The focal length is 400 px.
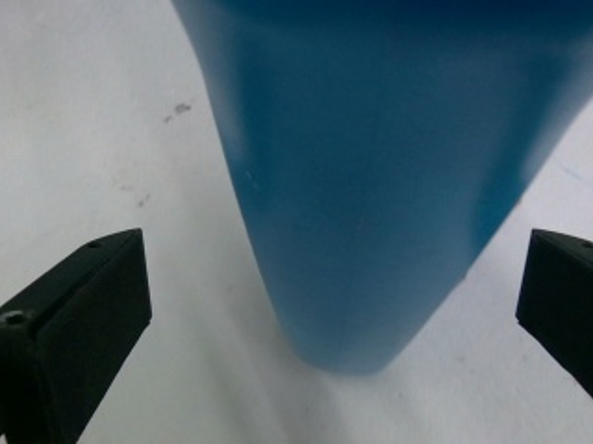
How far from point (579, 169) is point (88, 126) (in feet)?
0.823

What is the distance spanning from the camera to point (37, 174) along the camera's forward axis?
0.208m

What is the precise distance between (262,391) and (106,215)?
0.111m

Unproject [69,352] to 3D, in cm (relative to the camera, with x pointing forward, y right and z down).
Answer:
(6.5, -3.7, 2.1)

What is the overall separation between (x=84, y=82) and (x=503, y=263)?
0.243m

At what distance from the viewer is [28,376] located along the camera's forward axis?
5.9 centimetres

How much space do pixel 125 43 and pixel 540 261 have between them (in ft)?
0.838

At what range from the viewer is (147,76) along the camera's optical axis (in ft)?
0.767

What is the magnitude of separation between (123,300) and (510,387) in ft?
0.461

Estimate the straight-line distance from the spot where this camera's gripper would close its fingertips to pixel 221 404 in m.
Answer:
0.084

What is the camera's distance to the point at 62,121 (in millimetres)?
223

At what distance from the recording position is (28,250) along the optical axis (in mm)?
188

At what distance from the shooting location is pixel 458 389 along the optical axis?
0.492ft

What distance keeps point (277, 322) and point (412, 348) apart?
5.5cm

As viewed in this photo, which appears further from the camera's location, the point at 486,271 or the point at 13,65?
the point at 13,65

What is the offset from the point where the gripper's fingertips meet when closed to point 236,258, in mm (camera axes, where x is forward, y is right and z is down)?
(67, -35, 10)

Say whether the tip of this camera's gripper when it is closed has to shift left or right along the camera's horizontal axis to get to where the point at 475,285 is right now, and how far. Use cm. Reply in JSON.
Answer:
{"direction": "right", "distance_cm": 6.6}

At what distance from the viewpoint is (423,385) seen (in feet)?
0.497

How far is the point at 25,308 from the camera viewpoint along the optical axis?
0.063m

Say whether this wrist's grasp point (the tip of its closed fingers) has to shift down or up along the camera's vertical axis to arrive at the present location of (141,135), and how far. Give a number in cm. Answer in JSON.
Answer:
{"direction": "up", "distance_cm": 5.2}

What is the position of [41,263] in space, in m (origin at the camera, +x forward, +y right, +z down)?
(0.185, -0.118, 0.019)

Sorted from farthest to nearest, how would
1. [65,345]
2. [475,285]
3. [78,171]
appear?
[78,171] → [475,285] → [65,345]

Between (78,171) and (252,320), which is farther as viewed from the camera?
(78,171)

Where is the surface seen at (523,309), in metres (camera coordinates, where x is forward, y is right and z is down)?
(0.095, 0.054, 0.021)

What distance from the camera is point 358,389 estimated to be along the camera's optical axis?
152 mm

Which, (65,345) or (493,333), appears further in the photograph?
(493,333)

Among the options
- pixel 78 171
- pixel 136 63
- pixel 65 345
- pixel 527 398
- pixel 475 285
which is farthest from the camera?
pixel 136 63
